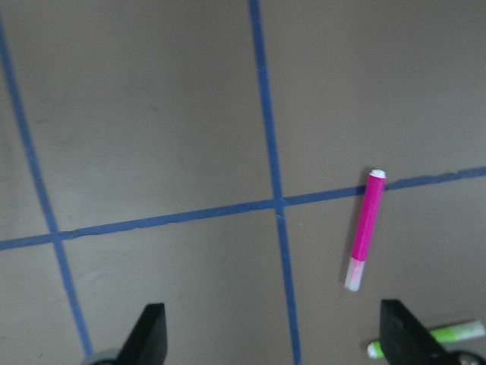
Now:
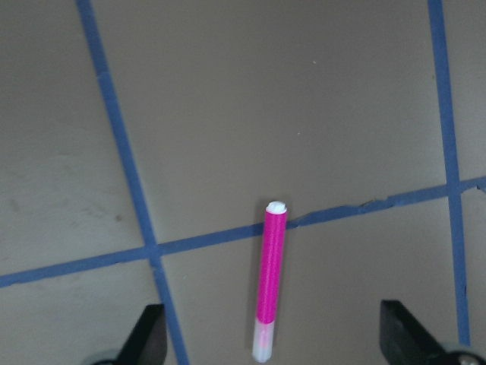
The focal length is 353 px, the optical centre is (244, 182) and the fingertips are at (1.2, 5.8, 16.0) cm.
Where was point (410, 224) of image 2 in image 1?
[472, 193]
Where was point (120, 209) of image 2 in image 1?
[259, 170]
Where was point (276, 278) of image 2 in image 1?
[371, 227]
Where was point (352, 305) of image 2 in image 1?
[424, 253]
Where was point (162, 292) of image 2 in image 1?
[281, 235]
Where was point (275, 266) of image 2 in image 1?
[372, 217]
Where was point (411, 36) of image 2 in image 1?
out of view
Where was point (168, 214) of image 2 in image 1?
[294, 176]
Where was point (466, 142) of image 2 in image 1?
out of view
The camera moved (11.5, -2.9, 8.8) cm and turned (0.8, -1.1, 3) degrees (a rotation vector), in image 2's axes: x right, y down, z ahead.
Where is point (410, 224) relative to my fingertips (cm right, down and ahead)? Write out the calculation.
Match in image 1: (472, 193)
Lens distortion: small
With the camera's turn undone = (472, 193) rotated by (-0.8, 1.1, -3) degrees = (482, 186)
Parallax in x = 482 - 410 = 72 px
Pixels from centre = 482 - 244 = 238 px
Depth = (focal length · move right - pixels from centre · move ahead) / parallax = (353 · 11.5 - 238 · 8.8) / 72 = (4059.5 - 2094.4) / 72 = 1965.1 / 72 = 27.3 cm
Right of the camera = (x - centre x) · depth / focal length = (410 - 244) · 27.3 / 353 = 12.8 cm
Down from the camera = (y - centre y) · depth / focal length = (224 - 182) · 27.3 / 353 = 3.2 cm
From the fingertips = (right, down, depth) - fingertips = (12.8, 3.2, 27.3) - (1.2, 5.8, 16.0) = (11.6, -2.6, 11.3) cm
Between the fingers? no
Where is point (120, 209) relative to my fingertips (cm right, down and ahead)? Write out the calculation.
Match in image 1: (259, 170)
Lens distortion: small
With the camera's turn undone = (259, 170) rotated by (-0.8, 1.1, -3) degrees = (265, 174)
Parallax in x = 265 - 120 = 145 px
Pixels from centre = 265 - 244 = 21 px
Depth = (focal length · move right - pixels from centre · move ahead) / parallax = (353 · 11.5 - 21 · 8.8) / 145 = (4059.5 - 184.8) / 145 = 3874.7 / 145 = 26.7 cm
Right of the camera = (x - centre x) · depth / focal length = (120 - 244) · 26.7 / 353 = -9.4 cm
Down from the camera = (y - centre y) · depth / focal length = (209 - 182) · 26.7 / 353 = 2.0 cm
From the fingertips = (right, down, depth) - fingertips = (-9.4, 2.0, 26.7) - (1.2, 5.8, 16.0) = (-10.6, -3.8, 10.7) cm
Between the fingers? no
